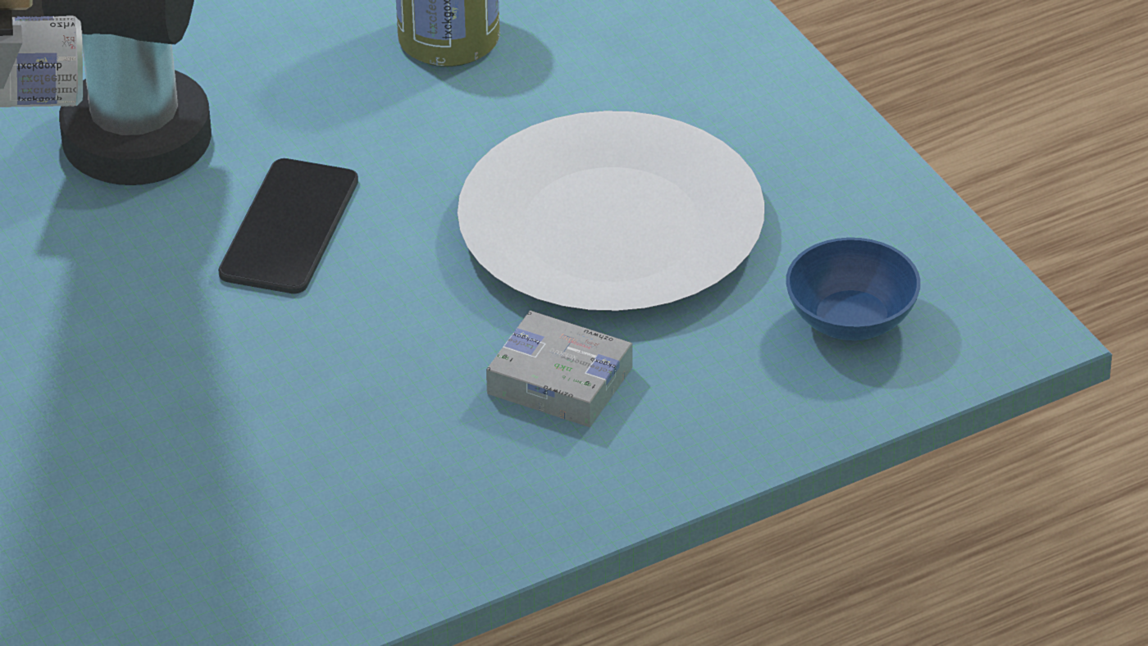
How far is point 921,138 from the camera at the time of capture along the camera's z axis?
15.249ft

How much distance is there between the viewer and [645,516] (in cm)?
322.0

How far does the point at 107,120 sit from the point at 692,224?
0.486 m

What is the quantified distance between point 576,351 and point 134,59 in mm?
448

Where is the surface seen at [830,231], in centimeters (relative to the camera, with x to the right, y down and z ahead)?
(20.7, -7.4, 346.0)

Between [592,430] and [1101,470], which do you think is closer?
[592,430]

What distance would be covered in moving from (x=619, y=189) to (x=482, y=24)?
8.30 inches

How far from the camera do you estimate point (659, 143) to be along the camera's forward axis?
352.5 cm

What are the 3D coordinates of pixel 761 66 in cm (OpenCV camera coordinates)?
(15.8, -21.6, 361.9)

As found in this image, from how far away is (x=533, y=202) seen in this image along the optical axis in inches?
137.25

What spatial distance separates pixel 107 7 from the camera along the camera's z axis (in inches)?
134.17

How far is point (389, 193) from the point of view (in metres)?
3.503

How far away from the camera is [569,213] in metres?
3.475

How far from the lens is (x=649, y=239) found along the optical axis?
11.317 feet

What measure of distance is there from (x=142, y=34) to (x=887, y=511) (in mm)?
1111

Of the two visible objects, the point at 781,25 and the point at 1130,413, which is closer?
the point at 781,25
